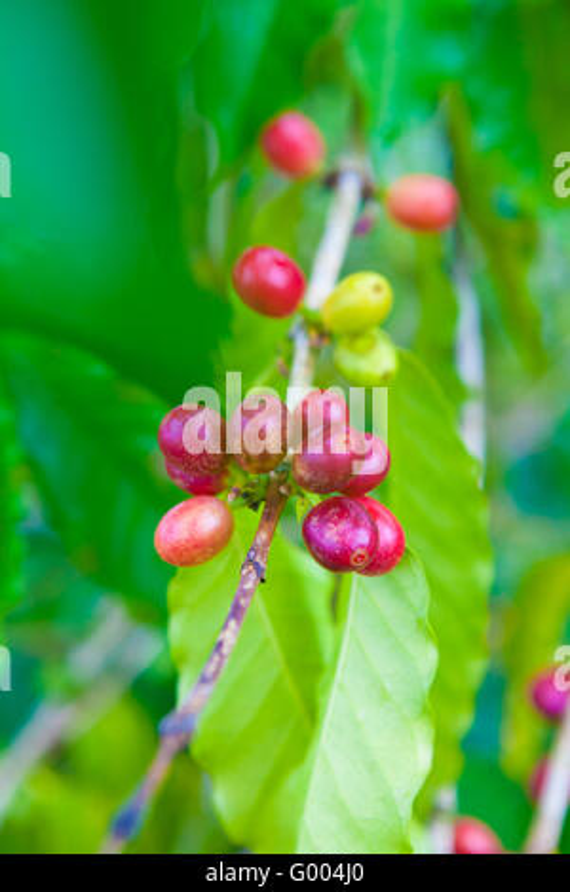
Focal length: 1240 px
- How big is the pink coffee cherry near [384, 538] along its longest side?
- Approximately 1.3 cm
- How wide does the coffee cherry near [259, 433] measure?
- Approximately 1.0 cm
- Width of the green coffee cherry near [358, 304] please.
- Approximately 1.2 cm
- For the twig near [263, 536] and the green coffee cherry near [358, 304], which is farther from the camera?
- The green coffee cherry
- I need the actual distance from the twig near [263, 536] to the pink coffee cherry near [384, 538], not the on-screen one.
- Approximately 2.8 cm
